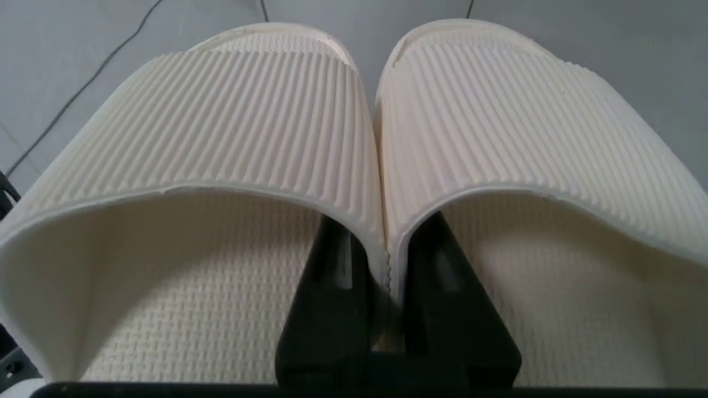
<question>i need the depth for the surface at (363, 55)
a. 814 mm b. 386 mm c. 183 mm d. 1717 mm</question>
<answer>b.</answer>
